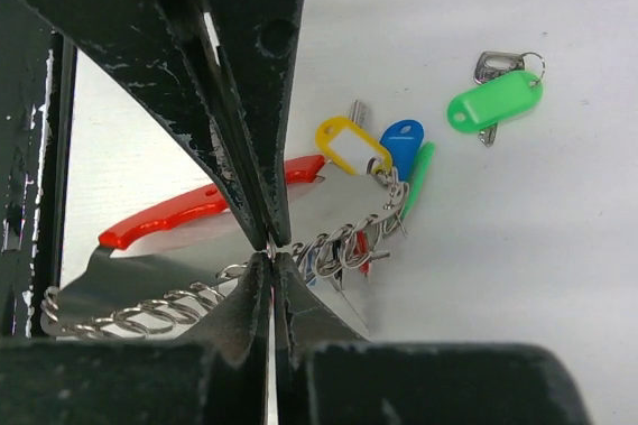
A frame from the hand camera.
Input: Trimming the picture from its left side, which would disappear sooner: the blue tag near (403, 139) or the green tag near (511, 94)?
Output: the blue tag
Input: After mirroring the image left-to-right, would the green tag near (511, 94) sit to the right or left of the yellow tag near (344, 142)?
Output: left
